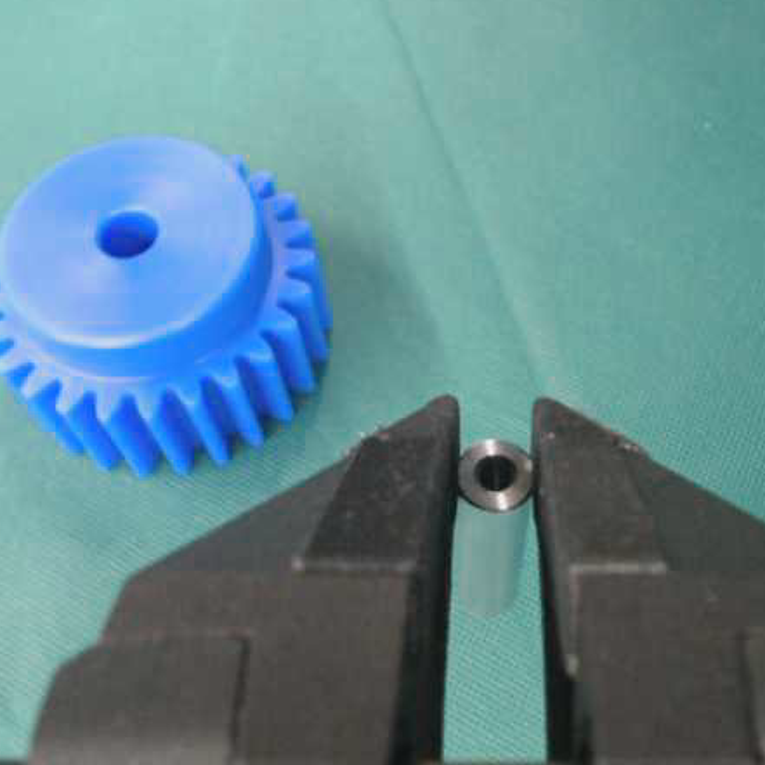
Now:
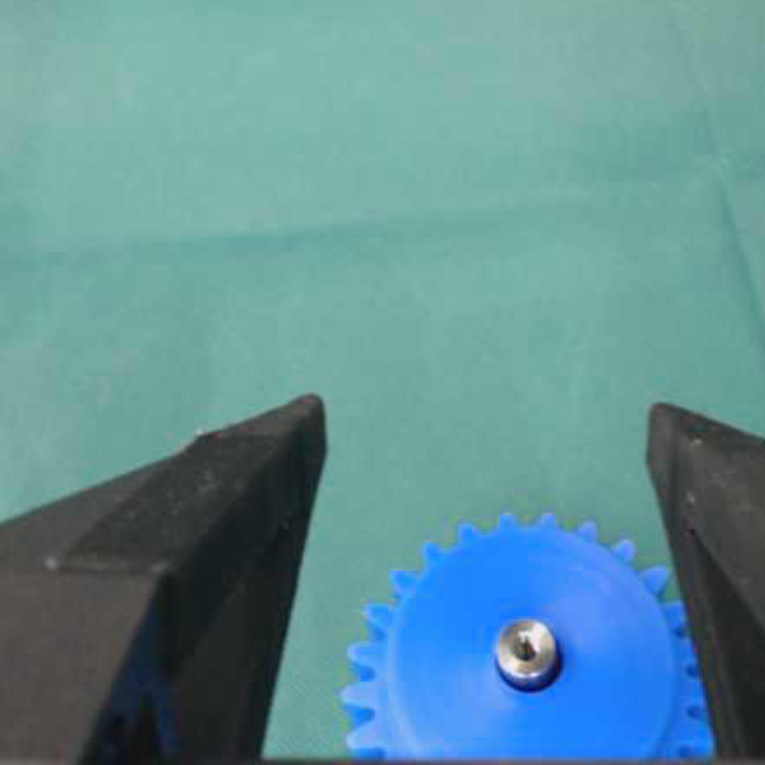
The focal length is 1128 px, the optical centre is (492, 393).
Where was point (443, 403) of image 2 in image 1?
[94, 101]
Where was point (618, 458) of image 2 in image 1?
[257, 125]
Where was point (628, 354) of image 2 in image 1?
[266, 42]
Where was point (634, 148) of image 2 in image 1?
out of view
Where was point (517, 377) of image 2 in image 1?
[163, 72]
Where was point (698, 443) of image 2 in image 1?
on the gripper
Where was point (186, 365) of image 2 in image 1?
out of view
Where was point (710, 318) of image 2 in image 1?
[340, 5]
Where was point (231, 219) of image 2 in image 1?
out of view
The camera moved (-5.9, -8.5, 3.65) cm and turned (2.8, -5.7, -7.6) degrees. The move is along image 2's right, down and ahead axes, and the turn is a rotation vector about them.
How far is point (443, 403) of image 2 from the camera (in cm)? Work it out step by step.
Match in image 1: (94, 101)
Lens distortion: small
With the camera's turn undone = (94, 101) rotated by (-2.8, 5.7, 7.6) degrees = (256, 126)
Disparity in y = 126 - 403 = -277 px
Pixels from centre = 126 - 393 = -267 px
Depth = (focal length · move down - pixels from centre · move ahead) / disparity = (1128 · (-8.5) - (-267) · 3.65) / (-277) = (-9588 - (-974.55)) / (-277) = -8613.45 / (-277) = 31.1 cm
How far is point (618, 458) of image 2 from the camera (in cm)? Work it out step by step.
Match in image 1: (257, 125)
Lens distortion: small
With the camera's turn undone = (257, 125) rotated by (-2.8, 5.7, 7.6) degrees = (406, 165)
Disparity in y = 165 - 458 = -293 px
Pixels from centre = 165 - 393 = -228 px
Depth = (focal length · move down - pixels from centre · move ahead) / disparity = (1128 · (-8.5) - (-228) · 3.65) / (-293) = (-9588 - (-832.2)) / (-293) = -8755.8 / (-293) = 29.9 cm
